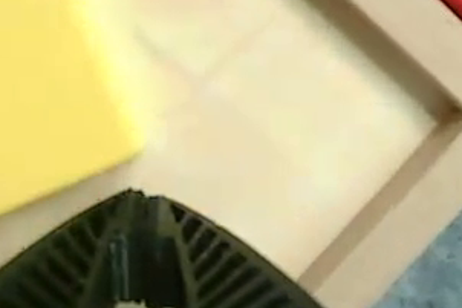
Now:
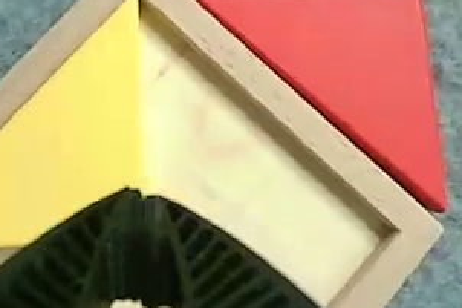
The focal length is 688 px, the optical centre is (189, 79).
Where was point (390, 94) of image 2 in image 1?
out of view
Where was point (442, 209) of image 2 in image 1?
out of view
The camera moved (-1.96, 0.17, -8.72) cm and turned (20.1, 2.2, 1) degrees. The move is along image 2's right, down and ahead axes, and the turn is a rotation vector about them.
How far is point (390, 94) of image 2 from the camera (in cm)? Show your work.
In image 1: out of view, so can't triangulate
Estimated depth ≈ 20.2 cm
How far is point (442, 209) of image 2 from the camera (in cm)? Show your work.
In image 1: out of view, so can't triangulate
Estimated depth ≈ 20.0 cm
